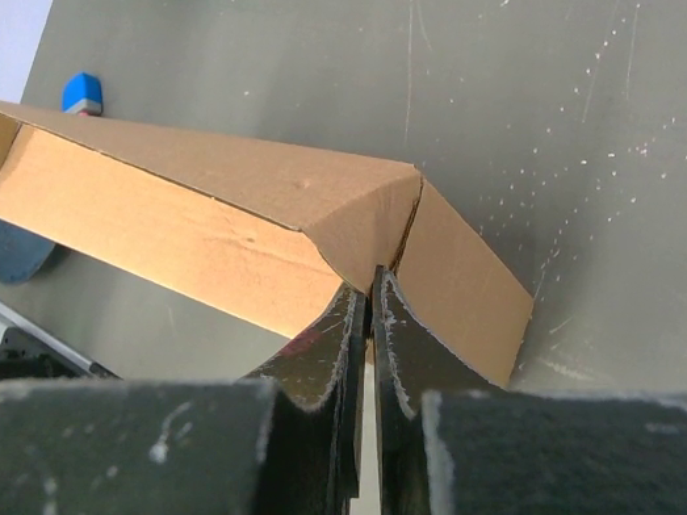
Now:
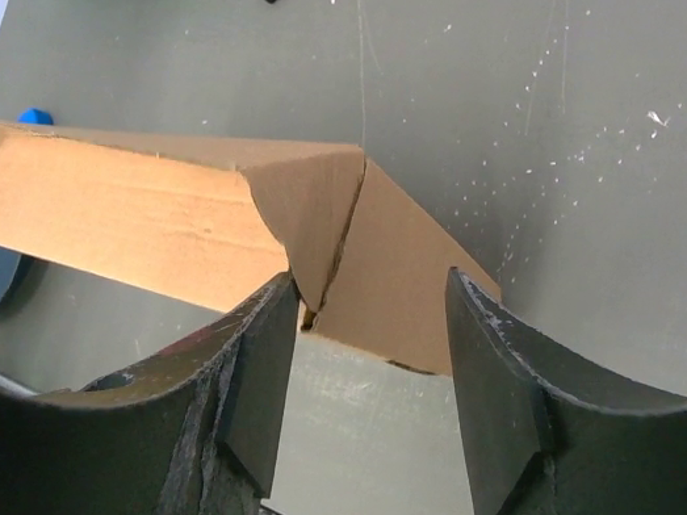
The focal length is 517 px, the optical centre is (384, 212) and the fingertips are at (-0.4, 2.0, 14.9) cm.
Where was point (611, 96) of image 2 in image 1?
[683, 83]
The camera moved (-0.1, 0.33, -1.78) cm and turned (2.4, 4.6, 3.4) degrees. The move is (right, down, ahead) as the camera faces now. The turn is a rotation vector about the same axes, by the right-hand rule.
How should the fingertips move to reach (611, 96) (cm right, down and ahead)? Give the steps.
In image 1: (683, 83)
Lens distortion: small
Without the rotation = (683, 83) rotated by (-2.4, -4.6, -3.4) degrees = (620, 95)
Shift in x = 620 - 611 = 9 px, too small to triangulate
Estimated depth: about 32.6 cm
Right of the camera = (x - centre x) * depth / focal length = (611 - 384) * 32.6 / 517 = 14.3 cm
Down from the camera = (y - centre y) * depth / focal length = (96 - 212) * 32.6 / 517 = -7.3 cm
From the fingertips = (right, down, depth) - fingertips = (14.3, -7.3, 32.6) - (-0.4, 2.0, 14.9) = (14.7, -9.3, 17.7) cm
Between the fingers? no
